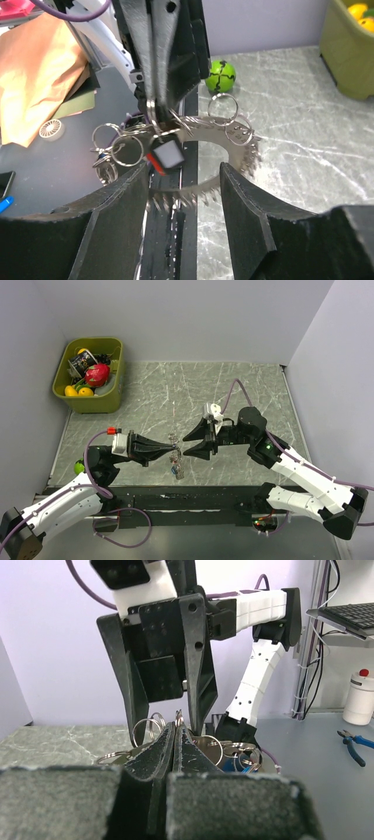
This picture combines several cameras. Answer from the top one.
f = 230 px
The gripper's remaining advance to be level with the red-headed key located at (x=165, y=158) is 0.7 cm.
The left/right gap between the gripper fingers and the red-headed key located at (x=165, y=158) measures 1.2 cm to the left.
